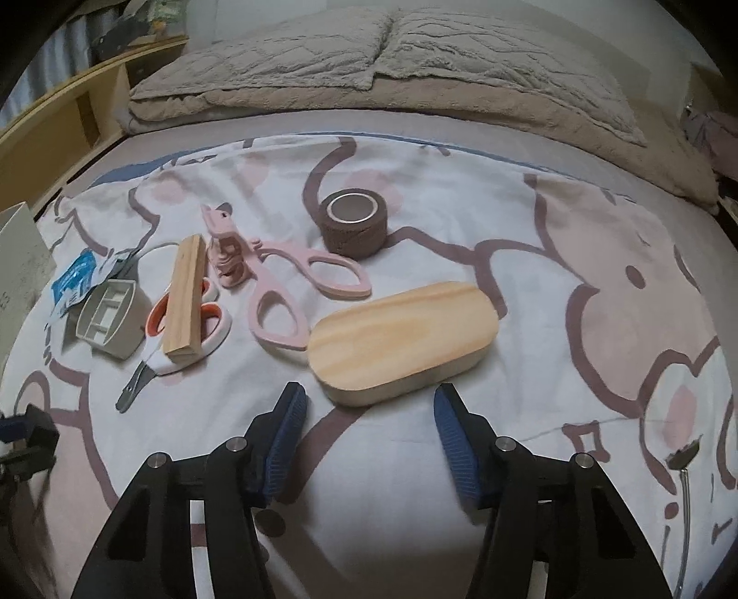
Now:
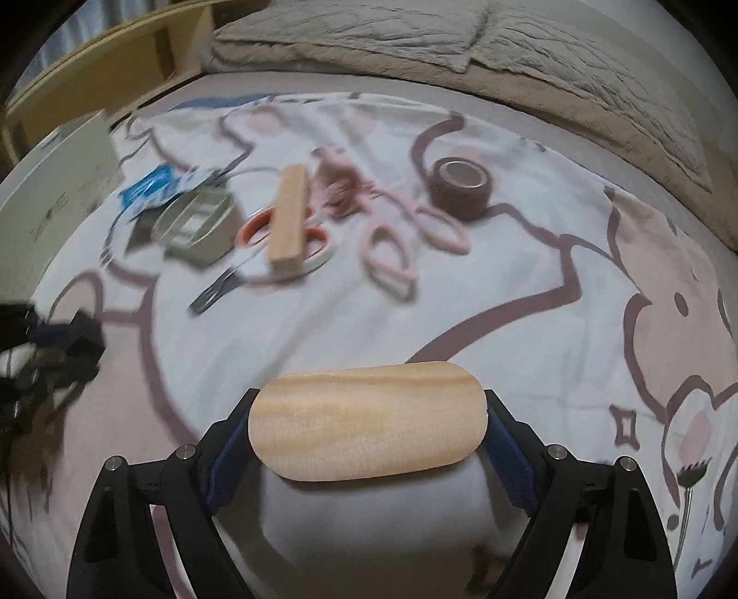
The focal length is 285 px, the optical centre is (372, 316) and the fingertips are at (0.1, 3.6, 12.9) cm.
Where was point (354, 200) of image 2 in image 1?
[244, 265]
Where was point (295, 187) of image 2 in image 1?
[188, 265]
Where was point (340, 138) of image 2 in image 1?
[234, 194]
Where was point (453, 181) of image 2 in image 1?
[340, 219]
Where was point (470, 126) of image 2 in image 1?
[361, 149]
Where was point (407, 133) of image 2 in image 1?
[298, 173]
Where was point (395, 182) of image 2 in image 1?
[287, 233]
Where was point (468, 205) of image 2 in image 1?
[363, 240]
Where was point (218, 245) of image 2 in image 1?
[129, 339]
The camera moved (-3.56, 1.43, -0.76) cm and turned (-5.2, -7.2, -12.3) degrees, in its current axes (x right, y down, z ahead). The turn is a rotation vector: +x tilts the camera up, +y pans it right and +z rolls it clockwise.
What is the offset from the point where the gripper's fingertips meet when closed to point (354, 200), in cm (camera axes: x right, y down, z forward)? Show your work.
Match in image 1: (244, 265)
Lens distortion: too large to triangulate
Depth ~ 16.0 cm
Right of the camera ~ -1.1 cm
Down from the camera ~ -7.0 cm
Offset = (right, down, depth) - fingertips = (-1.1, -7.0, 16.0) - (0.1, 3.6, 12.9) = (-1.2, -10.6, 3.1) cm
Would closing now pinch that exact spot? no
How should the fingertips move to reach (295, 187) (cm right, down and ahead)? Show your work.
Match in image 1: (188, 265)
Lens distortion: too large to triangulate
Depth ~ 16.1 cm
Right of the camera ~ -4.8 cm
Down from the camera ~ -8.1 cm
Offset = (right, down, depth) - fingertips = (-4.8, -8.1, 16.1) - (0.1, 3.6, 12.9) = (-4.9, -11.7, 3.2) cm
Would closing now pinch that exact spot? no
